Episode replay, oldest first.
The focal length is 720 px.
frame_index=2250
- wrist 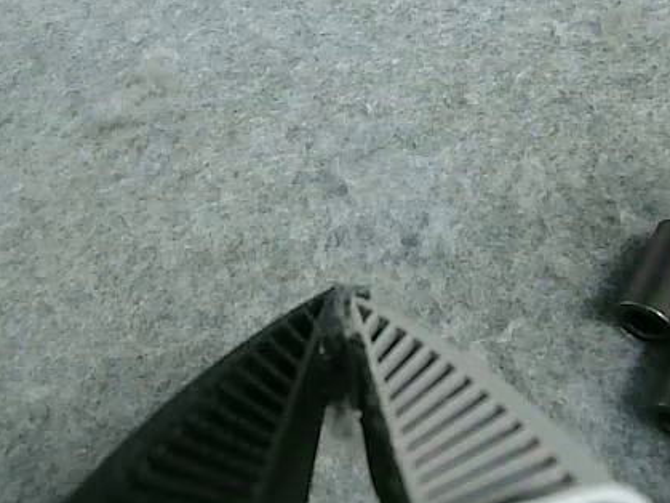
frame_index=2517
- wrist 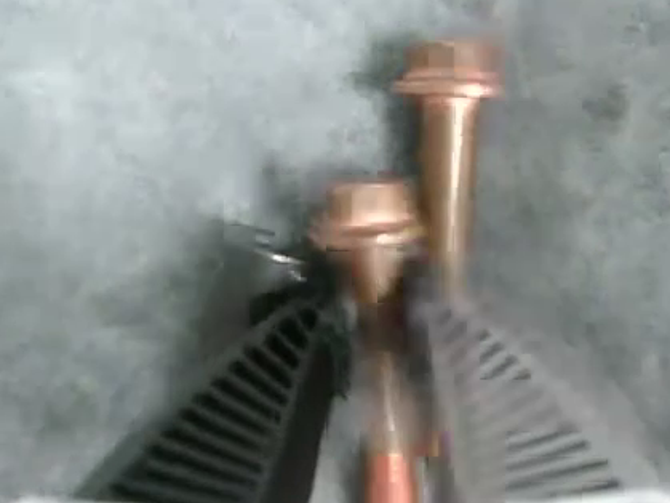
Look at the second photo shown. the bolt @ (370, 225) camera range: 11.0 cm
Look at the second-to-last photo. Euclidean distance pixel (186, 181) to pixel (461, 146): 10.8 cm
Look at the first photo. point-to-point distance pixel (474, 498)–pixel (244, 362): 4.4 cm
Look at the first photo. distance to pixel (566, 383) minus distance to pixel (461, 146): -6.0 cm
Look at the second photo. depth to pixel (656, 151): 12.3 cm
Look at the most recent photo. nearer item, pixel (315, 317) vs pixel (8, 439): pixel (315, 317)
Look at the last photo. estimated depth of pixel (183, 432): 9.7 cm
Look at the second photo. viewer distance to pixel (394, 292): 11.6 cm
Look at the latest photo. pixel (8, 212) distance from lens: 13.5 cm
